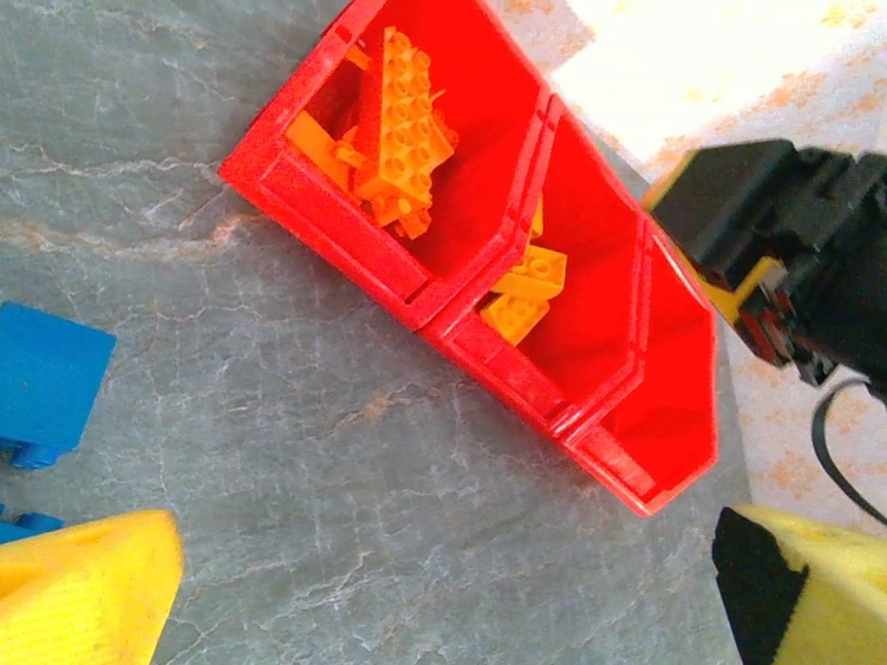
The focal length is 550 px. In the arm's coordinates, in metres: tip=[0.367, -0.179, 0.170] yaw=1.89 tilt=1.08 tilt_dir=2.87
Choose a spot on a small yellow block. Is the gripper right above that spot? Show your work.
Small yellow block: pixel (513, 315)
Going straight down, the gripper lands at: (136, 540)
Error right in the picture ≈ 0.198 m
Error up in the picture ≈ 0.140 m
Picture right, in the arm's axes = (cos(yaw), sin(yaw)) = (cos(1.89), sin(1.89)) = (-0.314, 0.949)
Picture up, in the arm's axes = (-sin(yaw), cos(yaw)) = (-0.949, -0.314)
Move = error right × picture right + error up × picture up = 0.198 × (-0.314, 0.949) + 0.140 × (-0.949, -0.314) = (-0.195, 0.144) m
Target = tip + move = (0.367, -0.179) + (-0.195, 0.144) = (0.172, -0.035) m
Length of the move = √((-0.195)² + 0.144²) = 0.242 m
Lined up (within 0.02 m)? 0.242 ≥ 0.02, so no
